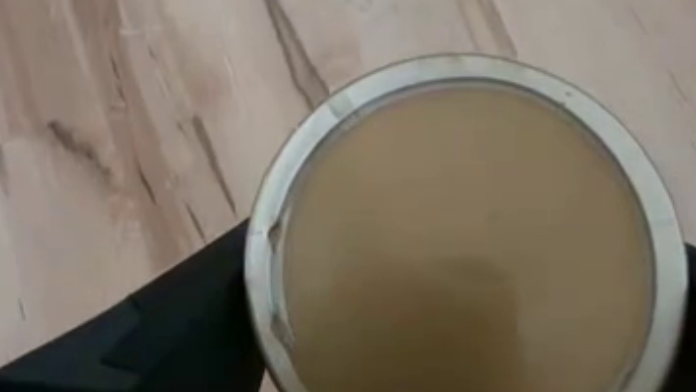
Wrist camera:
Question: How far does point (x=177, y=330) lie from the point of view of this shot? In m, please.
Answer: Depth: 0.070 m.

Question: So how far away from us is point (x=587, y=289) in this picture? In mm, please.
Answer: Roughly 83 mm from the viewpoint.

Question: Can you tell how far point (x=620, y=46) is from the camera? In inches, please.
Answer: 7.6 in or so.

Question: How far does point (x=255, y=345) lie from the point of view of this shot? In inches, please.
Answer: Roughly 3.6 in from the viewpoint.

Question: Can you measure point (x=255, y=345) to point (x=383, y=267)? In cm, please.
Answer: roughly 2.1 cm

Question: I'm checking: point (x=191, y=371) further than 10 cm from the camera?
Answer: no

